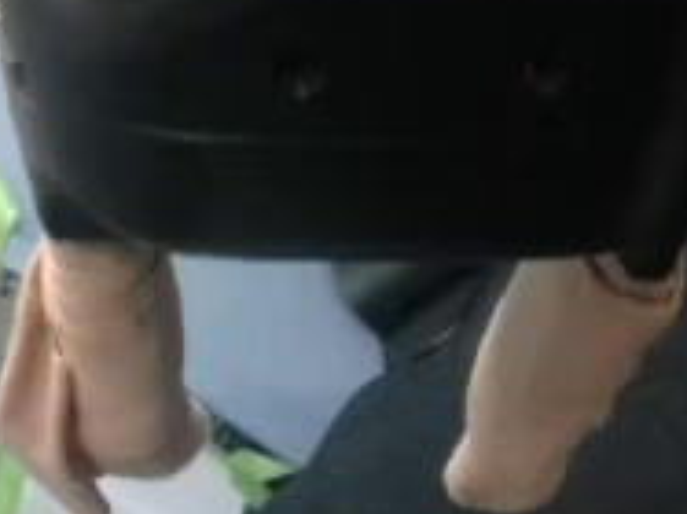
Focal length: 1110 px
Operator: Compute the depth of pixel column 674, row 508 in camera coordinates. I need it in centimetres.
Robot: Close to 84.9 cm.
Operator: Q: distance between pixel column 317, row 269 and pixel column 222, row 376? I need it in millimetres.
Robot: It comes to 390 mm.
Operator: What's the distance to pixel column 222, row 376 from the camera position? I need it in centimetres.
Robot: Roughly 120.6 cm.
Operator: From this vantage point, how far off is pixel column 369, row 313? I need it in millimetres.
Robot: Its depth is about 1588 mm.
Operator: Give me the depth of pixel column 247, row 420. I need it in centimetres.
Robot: About 119.1 cm.
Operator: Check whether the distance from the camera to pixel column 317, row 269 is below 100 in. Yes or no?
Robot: Yes.
